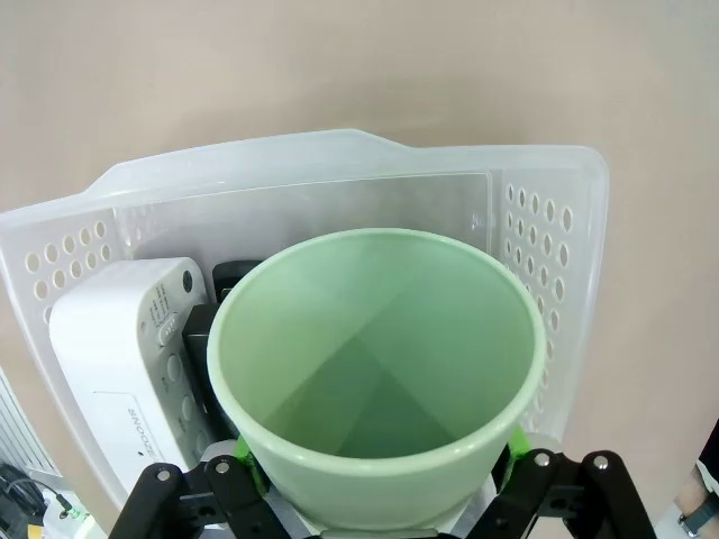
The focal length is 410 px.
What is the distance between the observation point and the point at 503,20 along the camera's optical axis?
0.145 metres

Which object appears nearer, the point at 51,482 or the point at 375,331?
the point at 375,331

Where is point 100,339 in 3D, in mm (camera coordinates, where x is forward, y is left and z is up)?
(126, 95, -23)

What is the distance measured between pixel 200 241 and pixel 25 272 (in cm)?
8.6

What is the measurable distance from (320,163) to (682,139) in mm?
195

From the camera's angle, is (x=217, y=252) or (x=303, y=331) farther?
(x=217, y=252)

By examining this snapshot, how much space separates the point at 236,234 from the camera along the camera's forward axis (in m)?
0.184

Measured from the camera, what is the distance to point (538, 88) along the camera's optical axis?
0.511 feet

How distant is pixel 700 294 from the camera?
0.187m

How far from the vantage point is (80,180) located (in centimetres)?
17.8

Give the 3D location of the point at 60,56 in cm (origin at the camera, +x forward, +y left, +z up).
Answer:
(15.2, 16.3, 12.1)

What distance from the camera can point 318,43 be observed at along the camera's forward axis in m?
0.154

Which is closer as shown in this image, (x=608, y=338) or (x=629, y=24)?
(x=629, y=24)

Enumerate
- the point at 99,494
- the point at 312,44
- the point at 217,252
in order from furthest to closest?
the point at 99,494
the point at 217,252
the point at 312,44

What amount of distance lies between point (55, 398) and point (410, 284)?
0.161 m

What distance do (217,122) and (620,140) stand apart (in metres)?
0.192

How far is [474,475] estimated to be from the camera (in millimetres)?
83

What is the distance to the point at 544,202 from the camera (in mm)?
128

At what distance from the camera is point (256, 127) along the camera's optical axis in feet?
0.551

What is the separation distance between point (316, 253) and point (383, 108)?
7.9 centimetres

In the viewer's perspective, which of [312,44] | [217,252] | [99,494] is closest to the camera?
[312,44]

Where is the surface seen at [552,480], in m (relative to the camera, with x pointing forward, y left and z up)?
(0.093, -0.053, -0.056)

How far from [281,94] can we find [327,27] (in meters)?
0.036
